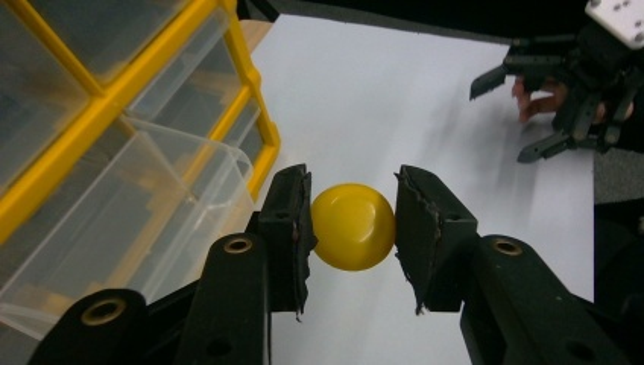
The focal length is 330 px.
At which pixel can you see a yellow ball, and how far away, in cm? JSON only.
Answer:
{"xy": [353, 225], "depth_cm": 8.8}

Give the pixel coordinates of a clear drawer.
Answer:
(129, 221)

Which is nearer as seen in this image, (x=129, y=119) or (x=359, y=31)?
(x=129, y=119)

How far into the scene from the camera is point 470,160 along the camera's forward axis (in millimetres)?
397

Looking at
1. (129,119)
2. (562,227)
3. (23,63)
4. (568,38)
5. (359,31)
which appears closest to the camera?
(23,63)

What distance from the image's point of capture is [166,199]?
0.241 metres

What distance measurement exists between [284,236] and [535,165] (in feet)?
1.326

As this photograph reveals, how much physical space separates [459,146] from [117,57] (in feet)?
1.191

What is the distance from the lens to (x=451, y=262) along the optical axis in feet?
0.244

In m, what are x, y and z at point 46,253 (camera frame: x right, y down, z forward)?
(-0.143, 0.036, 0.170)

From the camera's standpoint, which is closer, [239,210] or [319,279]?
[239,210]

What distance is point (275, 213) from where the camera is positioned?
0.075 meters

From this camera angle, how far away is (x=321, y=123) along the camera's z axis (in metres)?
0.449

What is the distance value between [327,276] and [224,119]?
0.186 meters

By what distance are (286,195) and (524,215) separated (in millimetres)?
354

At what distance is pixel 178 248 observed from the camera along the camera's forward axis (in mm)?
156

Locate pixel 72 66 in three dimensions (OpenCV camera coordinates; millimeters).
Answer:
(-133, -62, 174)

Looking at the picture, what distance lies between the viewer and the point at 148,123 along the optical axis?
0.203 metres

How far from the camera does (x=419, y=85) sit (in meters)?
0.469
